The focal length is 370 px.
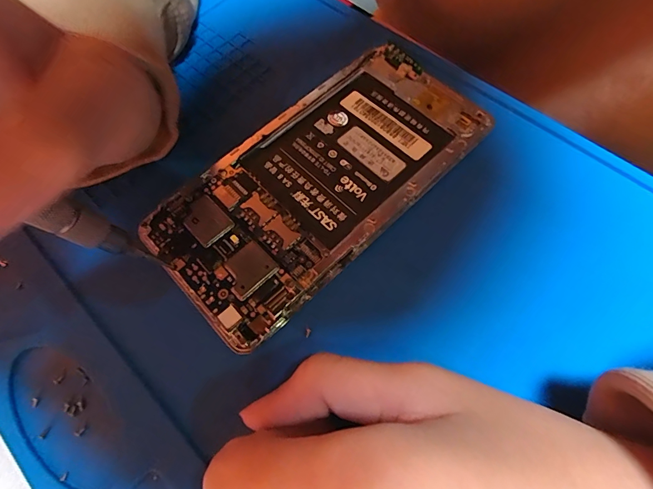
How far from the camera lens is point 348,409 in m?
0.104

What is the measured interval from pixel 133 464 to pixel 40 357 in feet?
0.169

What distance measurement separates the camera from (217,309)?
0.424ft

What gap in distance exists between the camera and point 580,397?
118 mm

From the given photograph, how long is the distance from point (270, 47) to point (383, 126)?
8.1 cm

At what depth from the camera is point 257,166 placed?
15.6 centimetres

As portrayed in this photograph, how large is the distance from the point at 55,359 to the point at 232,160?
97 millimetres

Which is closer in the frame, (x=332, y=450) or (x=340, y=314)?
(x=332, y=450)

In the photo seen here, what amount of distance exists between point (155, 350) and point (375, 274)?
0.082 meters

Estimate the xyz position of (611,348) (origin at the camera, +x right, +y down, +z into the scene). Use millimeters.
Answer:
(96, 35, 127)

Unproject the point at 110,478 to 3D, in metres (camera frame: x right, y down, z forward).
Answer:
(-0.067, 0.072, 0.115)

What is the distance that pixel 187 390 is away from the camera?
12.4 cm

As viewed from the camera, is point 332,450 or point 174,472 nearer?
point 332,450

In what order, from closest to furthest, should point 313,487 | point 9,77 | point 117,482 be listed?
point 313,487, point 9,77, point 117,482

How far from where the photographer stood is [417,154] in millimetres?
156

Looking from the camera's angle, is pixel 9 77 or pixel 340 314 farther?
pixel 340 314

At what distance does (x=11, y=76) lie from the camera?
3.55 inches

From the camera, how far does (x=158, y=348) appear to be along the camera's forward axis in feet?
0.428

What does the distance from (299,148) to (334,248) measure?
50mm

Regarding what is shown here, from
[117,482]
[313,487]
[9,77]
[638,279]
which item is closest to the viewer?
[313,487]

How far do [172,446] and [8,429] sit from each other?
0.055m

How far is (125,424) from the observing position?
122mm

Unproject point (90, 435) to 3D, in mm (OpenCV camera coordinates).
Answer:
(-76, 62, 121)
